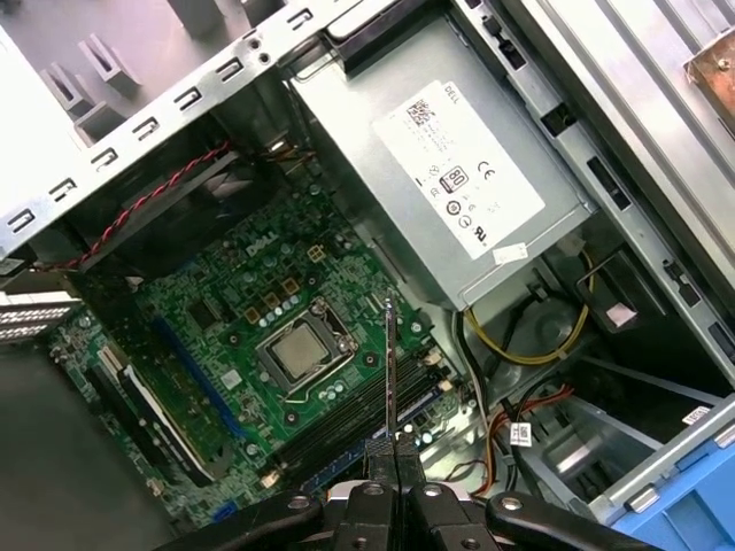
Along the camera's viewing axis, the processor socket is thirty-four centimetres out.
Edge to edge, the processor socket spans seven centimetres.
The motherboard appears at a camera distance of thirty-five centimetres.
